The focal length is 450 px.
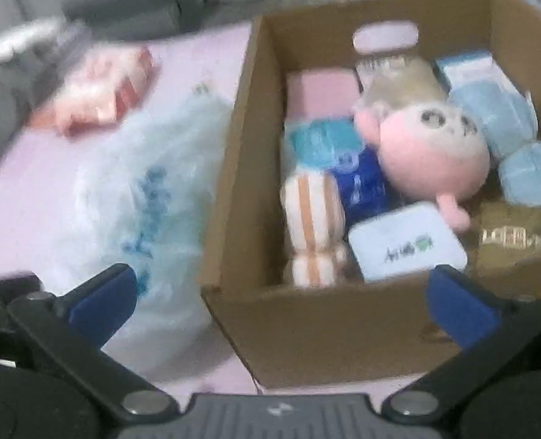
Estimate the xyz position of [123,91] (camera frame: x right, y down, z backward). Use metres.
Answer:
(-0.207, -0.175, -0.597)

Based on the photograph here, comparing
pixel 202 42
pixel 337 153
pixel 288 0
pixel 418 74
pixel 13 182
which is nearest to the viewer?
pixel 337 153

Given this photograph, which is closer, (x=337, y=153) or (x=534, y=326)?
(x=534, y=326)

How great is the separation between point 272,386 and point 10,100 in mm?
619

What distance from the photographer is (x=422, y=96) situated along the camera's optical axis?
1.383 feet

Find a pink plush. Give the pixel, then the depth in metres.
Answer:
[432, 157], 0.315 metres

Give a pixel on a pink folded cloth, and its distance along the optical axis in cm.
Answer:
(322, 89), 48.3 cm

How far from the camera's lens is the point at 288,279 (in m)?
0.296

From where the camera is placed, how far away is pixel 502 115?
341 millimetres

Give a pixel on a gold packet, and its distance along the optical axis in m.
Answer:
(512,233), 0.287 m

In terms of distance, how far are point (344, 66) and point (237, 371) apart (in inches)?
14.36

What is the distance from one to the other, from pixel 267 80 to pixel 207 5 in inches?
90.75

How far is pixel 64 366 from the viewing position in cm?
6.6

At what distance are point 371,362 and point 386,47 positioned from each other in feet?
1.218

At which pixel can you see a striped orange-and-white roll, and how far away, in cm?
(313, 217), 29.9 cm

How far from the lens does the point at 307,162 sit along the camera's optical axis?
0.370 metres

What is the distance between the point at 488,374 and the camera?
64mm

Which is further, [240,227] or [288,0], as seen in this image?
[288,0]

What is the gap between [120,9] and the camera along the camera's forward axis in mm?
1847

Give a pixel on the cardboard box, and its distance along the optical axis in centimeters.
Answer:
(396, 327), 22.3 centimeters

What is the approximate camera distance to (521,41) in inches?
15.11

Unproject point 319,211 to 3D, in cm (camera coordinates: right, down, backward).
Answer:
(3.2, -0.5, -29.9)

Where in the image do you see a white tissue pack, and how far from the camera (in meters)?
(405, 248), 0.267 meters
